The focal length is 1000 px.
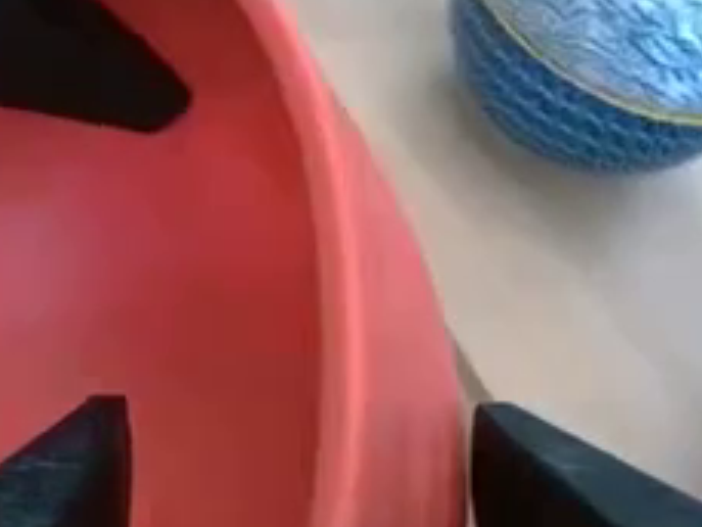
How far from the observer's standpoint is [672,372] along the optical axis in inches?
14.31

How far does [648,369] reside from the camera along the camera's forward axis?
36.0 cm

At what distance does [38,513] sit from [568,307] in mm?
306

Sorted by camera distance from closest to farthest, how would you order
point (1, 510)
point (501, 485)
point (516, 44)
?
point (1, 510) < point (501, 485) < point (516, 44)

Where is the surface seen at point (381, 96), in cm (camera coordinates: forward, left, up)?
(39.6, -1.0, 6.5)

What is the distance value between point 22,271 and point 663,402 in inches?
10.06

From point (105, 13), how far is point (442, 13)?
1.123ft

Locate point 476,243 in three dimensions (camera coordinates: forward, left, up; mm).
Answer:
(365, -43, 7)

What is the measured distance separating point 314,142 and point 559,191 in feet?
1.091

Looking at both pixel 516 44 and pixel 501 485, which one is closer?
pixel 501 485

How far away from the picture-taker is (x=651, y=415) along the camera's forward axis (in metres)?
0.347

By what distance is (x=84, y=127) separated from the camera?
14.3cm

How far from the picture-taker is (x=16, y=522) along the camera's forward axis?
0.071 m

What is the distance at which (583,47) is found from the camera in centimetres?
33.2

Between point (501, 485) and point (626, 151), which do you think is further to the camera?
point (626, 151)

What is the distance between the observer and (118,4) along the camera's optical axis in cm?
12.2

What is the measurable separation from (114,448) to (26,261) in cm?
7.2

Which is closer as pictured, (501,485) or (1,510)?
(1,510)

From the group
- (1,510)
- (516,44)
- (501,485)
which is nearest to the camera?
(1,510)

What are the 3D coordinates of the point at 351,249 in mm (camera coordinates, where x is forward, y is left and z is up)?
(75, 0, 1)

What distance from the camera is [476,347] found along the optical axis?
0.334 metres

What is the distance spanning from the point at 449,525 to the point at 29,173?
91 millimetres

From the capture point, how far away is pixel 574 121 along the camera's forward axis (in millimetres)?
352
